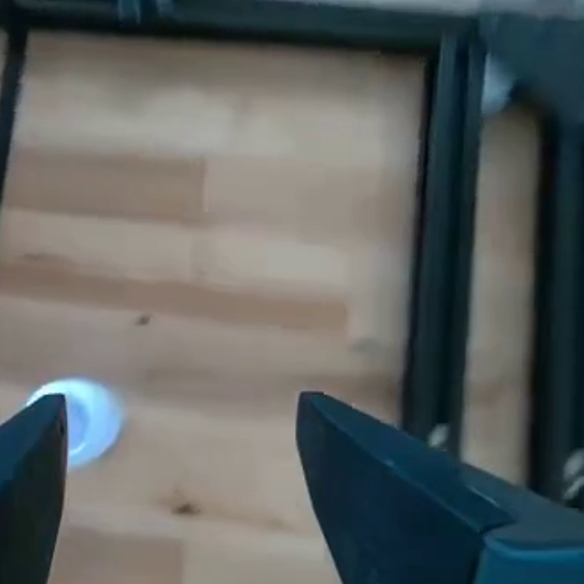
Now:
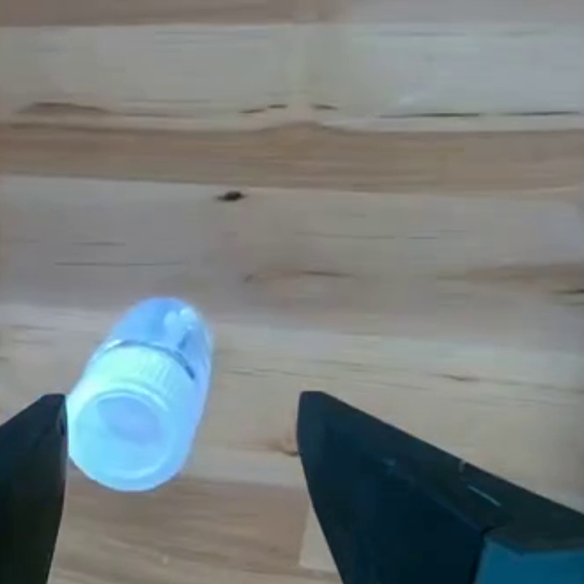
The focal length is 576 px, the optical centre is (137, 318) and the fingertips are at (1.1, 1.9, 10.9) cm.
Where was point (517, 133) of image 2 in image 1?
[304, 296]
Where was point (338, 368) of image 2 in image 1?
[199, 440]
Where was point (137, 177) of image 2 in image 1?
[86, 305]
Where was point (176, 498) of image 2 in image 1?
[82, 549]
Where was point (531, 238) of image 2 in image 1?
[315, 357]
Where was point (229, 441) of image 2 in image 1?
[126, 499]
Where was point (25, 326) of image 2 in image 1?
out of view
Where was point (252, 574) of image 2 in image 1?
out of view
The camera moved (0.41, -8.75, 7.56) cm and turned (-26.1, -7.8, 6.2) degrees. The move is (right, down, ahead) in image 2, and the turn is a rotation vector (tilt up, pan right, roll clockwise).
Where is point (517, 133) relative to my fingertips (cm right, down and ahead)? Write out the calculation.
Match in image 1: (304, 296)
Lens distortion: small
With the camera's turn undone = (304, 296) rotated by (26.1, 7.8, -6.2) degrees = (406, -30)
Disparity in y = -30 − 133 = -163 px
Pixels from centre = -30 − 318 = -348 px
Depth = (focal length × move down − pixels from centre × move ahead) / disparity = (576 × (-8.75) − (-348) × 7.56) / (-163) = (-5040 − (-2630.88)) / (-163) = -2409.12 / (-163) = 14.8 cm
Right of the camera = (x − centre x) × depth / focal length = (517 − 137) × 14.8 / 576 = 9.8 cm
Down from the camera = (y − centre y) × depth / focal length = (133 − 318) × 14.8 / 576 = -4.8 cm
Offset = (right, down, depth) − fingertips = (9.8, -4.8, 14.8) − (1.1, 1.9, 10.9) = (8.7, -6.7, 3.9) cm
Between the fingers? no
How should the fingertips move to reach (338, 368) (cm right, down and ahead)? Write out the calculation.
Match in image 1: (199, 440)
Lens distortion: small
With the camera's turn undone = (199, 440) rotated by (26.1, 7.8, -6.2) degrees = (281, 160)
Disparity in y = 160 − 368 = -208 px
Pixels from centre = 160 − 318 = -158 px
Depth = (focal length × move down − pixels from centre × move ahead) / disparity = (576 × (-8.75) − (-158) × 7.56) / (-208) = (-5040 − (-1194.48)) / (-208) = -3845.52 / (-208) = 18.5 cm
Right of the camera = (x − centre x) × depth / focal length = (338 − 137) × 18.5 / 576 = 6.5 cm
Down from the camera = (y − centre y) × depth / focal length = (368 − 318) × 18.5 / 576 = 1.6 cm
Offset = (right, down, depth) − fingertips = (6.5, 1.6, 18.5) − (1.1, 1.9, 10.9) = (5.4, -0.3, 7.6) cm
Between the fingers? no
